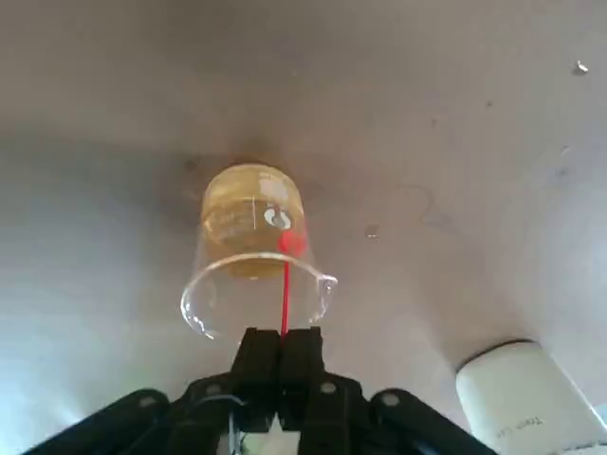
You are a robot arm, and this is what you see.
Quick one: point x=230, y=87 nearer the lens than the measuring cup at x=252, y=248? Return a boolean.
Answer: false
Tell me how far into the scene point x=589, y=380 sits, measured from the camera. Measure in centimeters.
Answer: 55.2
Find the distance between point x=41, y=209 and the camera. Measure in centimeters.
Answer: 25.3
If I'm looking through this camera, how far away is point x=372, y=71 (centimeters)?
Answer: 21.8
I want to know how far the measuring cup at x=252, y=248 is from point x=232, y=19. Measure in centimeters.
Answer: 12.2
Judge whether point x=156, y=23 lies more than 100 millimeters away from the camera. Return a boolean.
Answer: true
